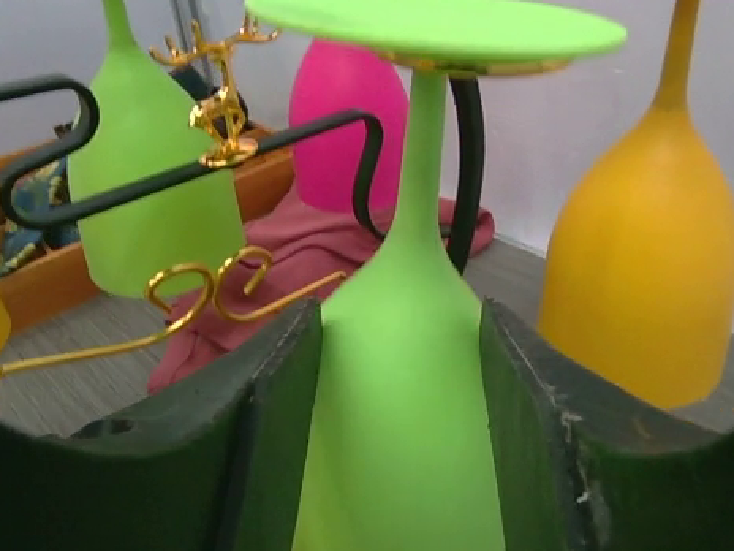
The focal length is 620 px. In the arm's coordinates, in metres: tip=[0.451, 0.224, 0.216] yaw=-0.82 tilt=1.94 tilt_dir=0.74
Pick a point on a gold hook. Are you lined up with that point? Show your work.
Gold hook: pixel (48, 361)
Going straight down, the gripper lands at: (398, 312)
Offset right in the image ≈ -0.246 m
Offset up in the image ≈ 0.207 m (as if seen from straight overhead; perspective puts the point's pixel below the landing spot)
Image right, in the arm's axes = (cos(yaw), sin(yaw)) = (cos(-0.82), sin(-0.82)) = (0.682, -0.731)
Image up, in the arm's axes = (-sin(yaw), cos(yaw)) = (0.731, 0.682)
Move = offset right · image right + offset up · image up = -0.246 · (0.682, -0.731) + 0.207 · (0.731, 0.682) = (-0.016, 0.321) m
Target = tip + move = (0.451, 0.224) + (-0.016, 0.321) = (0.435, 0.545) m
Distance to move = √((-0.016)² + 0.321²) = 0.321 m
Lined up (within 0.02 m)? 0.321 ≥ 0.02, so no
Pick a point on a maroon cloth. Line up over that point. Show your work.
Maroon cloth: pixel (312, 243)
Going straight down, the gripper lands at: (398, 312)
Offset right in the image ≈ -0.076 m
Offset up in the image ≈ 0.316 m
Image right, in the arm's axes = (cos(yaw), sin(yaw)) = (cos(-0.82), sin(-0.82)) = (0.682, -0.731)
Image up, in the arm's axes = (-sin(yaw), cos(yaw)) = (0.731, 0.682)
Move = offset right · image right + offset up · image up = -0.076 · (0.682, -0.731) + 0.316 · (0.731, 0.682) = (0.179, 0.271) m
Target = tip + move = (0.451, 0.224) + (0.179, 0.271) = (0.630, 0.495) m
Distance to move = √(0.179² + 0.271²) = 0.325 m
Lined up to begin with (within 0.02 m)? 0.325 ≥ 0.02, so no
